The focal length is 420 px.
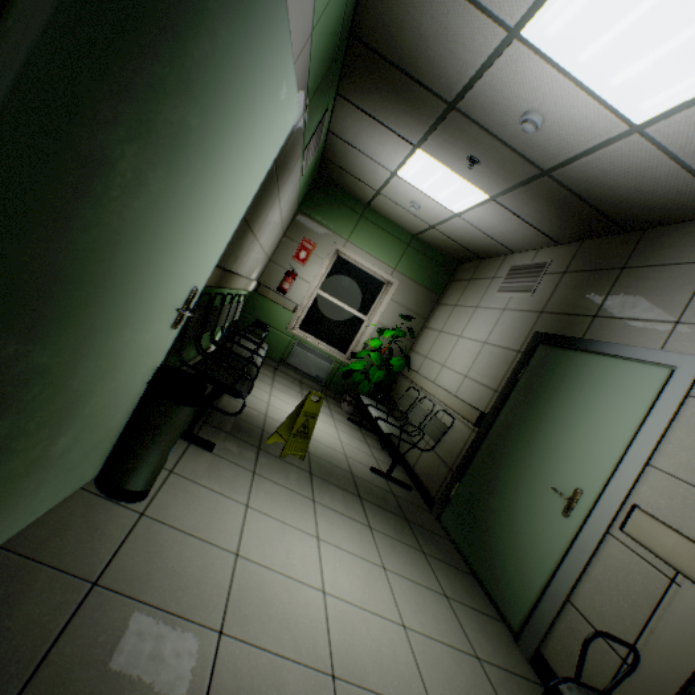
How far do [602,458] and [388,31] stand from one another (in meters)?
3.40

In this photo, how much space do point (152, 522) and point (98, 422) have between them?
0.62m

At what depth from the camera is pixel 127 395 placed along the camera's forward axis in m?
1.89

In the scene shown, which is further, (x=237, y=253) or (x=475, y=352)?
(x=475, y=352)

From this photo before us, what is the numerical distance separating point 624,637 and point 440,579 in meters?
1.17

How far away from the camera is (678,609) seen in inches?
81.4

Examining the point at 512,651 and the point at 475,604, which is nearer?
the point at 512,651

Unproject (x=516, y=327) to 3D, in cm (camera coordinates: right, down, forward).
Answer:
(194, -23, 481)

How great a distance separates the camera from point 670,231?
11.1ft

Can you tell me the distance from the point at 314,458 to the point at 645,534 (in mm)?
2655

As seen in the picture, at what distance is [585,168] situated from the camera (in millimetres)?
3311

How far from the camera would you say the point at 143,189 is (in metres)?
1.12

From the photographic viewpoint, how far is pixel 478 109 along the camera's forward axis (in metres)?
3.33

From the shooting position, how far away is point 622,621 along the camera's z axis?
229 cm

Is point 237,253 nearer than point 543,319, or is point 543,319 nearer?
point 237,253

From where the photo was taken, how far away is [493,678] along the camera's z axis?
90.7 inches

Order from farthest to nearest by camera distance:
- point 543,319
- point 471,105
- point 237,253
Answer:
point 543,319, point 237,253, point 471,105

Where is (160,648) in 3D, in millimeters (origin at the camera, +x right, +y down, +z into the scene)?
(-635, 1023, 1471)

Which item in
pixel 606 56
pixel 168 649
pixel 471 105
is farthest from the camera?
pixel 471 105

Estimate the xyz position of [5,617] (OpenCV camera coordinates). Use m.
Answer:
(-1.03, 0.81, 1.30)

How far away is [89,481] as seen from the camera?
6.66 ft

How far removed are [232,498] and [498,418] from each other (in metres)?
2.73

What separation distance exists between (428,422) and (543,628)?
280 cm
